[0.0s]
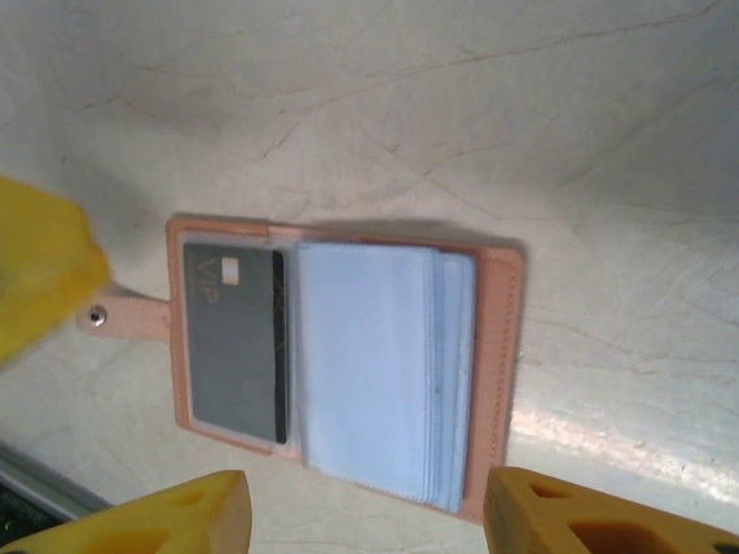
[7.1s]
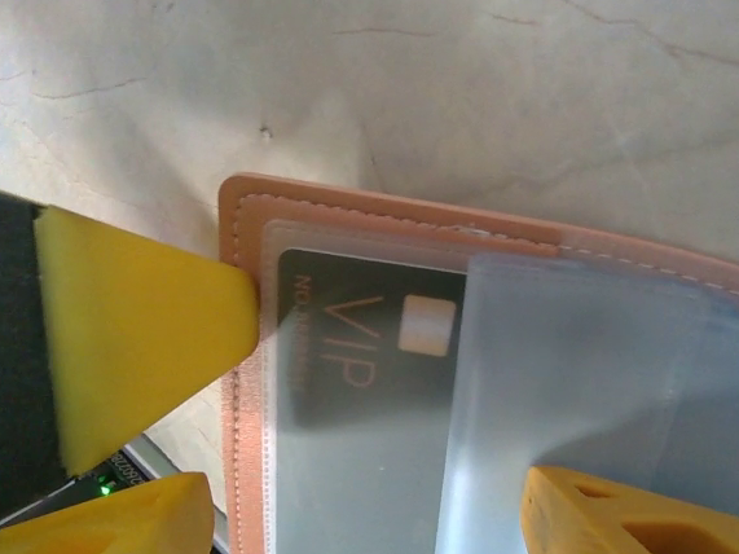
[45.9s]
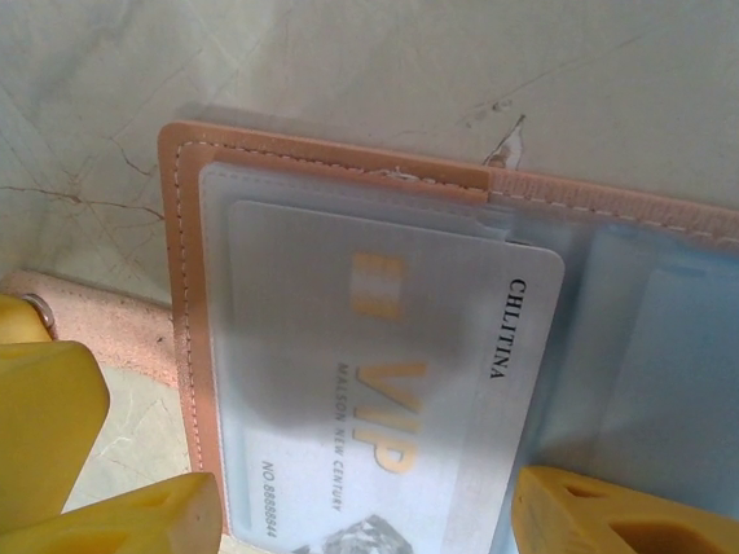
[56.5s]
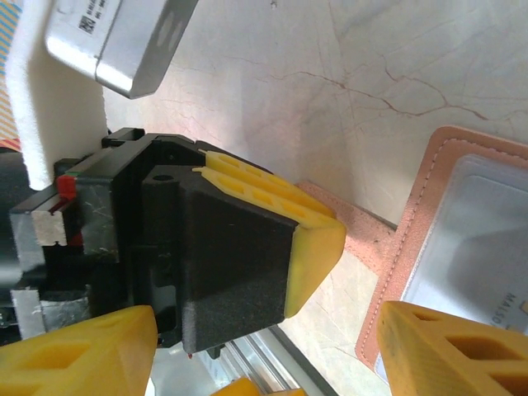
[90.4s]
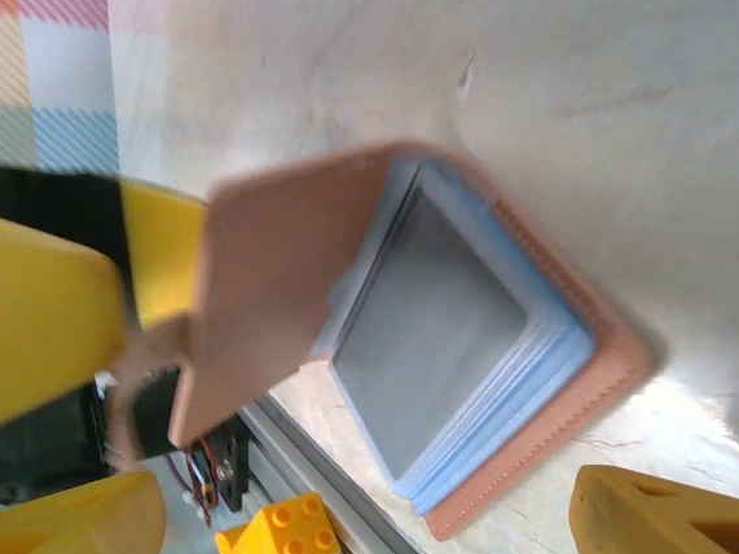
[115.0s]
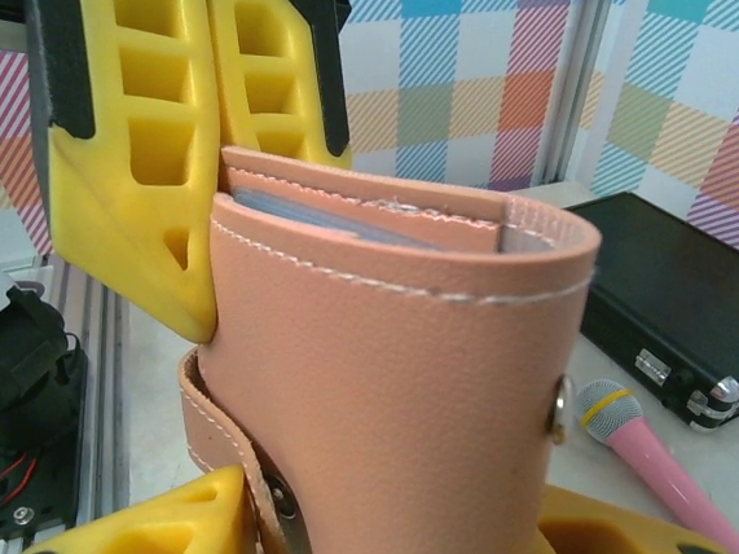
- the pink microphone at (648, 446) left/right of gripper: right
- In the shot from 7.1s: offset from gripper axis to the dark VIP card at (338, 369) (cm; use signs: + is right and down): -0.5, -1.8
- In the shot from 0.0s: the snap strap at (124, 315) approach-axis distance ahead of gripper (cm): 16.6
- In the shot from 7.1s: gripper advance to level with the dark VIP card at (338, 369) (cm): 1.5
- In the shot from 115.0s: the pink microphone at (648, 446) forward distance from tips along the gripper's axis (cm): 24.4
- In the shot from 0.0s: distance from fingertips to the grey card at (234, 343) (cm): 14.2
